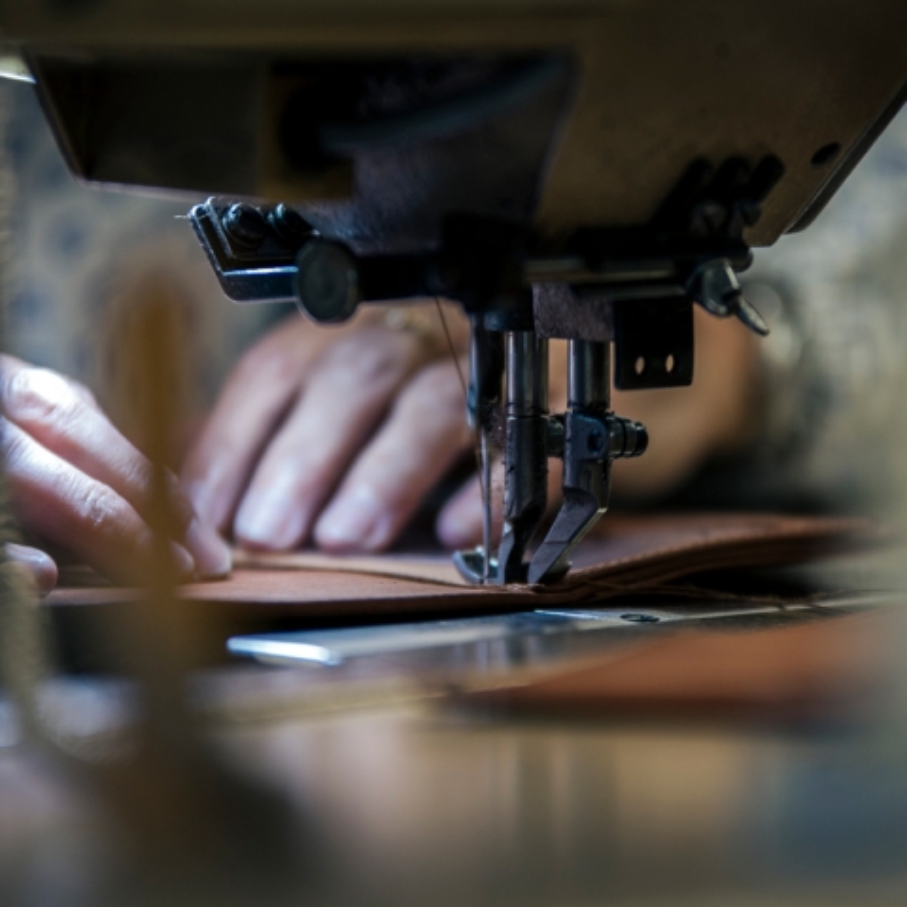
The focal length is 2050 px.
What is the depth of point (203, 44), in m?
0.356
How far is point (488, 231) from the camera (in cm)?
38.7
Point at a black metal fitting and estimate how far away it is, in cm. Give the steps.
Location: (327, 282)
Opposite edges: (318, 237), (333, 324)
Span in the image = √((333 − 318)² + (324 − 237)²) = 88 px
Actual span ≈ 1.7 cm
Depth = focal length × actual span / span in the image = 2050 × 1.7 / 88 = 39.6 cm
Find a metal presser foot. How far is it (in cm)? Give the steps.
Location: (543, 443)
Opposite edges: (520, 581), (584, 341)
Span in the image = √((584 − 520)² + (581 − 341)²) = 248 px
Actual span ≈ 5.4 cm
Depth = focal length × actual span / span in the image = 2050 × 5.4 / 248 = 44.6 cm
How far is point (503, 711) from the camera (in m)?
0.357
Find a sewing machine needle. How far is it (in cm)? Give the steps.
Location: (486, 505)
Opposite edges: (482, 426), (486, 582)
Span in the image = √((486 − 482)² + (582 − 426)²) = 156 px
Actual span ≈ 3.5 cm
Depth = focal length × actual span / span in the image = 2050 × 3.5 / 156 = 46.0 cm
